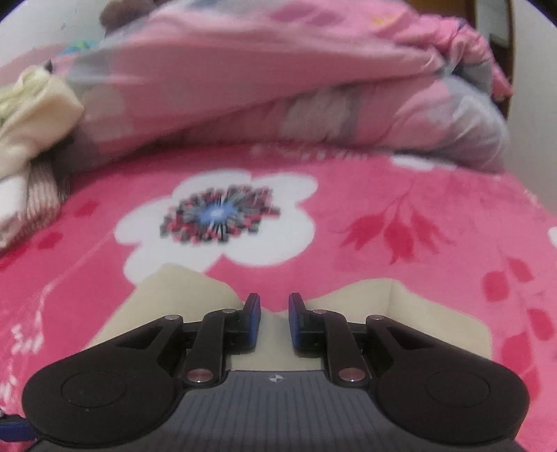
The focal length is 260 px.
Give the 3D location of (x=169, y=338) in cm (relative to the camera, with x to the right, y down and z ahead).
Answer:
(-3.3, 3.1, 7.2)

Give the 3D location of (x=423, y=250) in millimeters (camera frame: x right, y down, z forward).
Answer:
(160, 12, 252)

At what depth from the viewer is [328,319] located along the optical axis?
0.092 m

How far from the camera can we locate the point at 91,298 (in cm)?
20.3

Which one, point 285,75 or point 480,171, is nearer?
point 285,75

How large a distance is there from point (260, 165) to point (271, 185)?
0.238ft

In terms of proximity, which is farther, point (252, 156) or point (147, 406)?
point (252, 156)

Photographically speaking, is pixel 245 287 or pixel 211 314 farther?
pixel 245 287

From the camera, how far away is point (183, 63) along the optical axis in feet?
0.964

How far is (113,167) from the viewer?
457 mm

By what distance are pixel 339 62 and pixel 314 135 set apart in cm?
15.6

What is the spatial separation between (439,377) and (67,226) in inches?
17.49

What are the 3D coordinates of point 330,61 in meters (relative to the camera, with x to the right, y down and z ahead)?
(0.083, -0.268, 0.319)

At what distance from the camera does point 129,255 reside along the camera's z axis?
256mm

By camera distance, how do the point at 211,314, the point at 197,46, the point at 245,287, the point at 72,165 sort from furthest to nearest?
the point at 72,165
the point at 197,46
the point at 245,287
the point at 211,314

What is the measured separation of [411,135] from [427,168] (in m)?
0.071

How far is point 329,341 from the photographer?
7.5 centimetres

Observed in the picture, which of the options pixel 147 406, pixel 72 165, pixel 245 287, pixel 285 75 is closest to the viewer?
pixel 147 406

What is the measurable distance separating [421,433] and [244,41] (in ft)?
1.305

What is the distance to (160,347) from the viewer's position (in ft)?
0.216

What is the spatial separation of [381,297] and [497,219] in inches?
13.40

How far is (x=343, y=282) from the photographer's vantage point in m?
0.220

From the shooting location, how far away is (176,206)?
33.0 cm
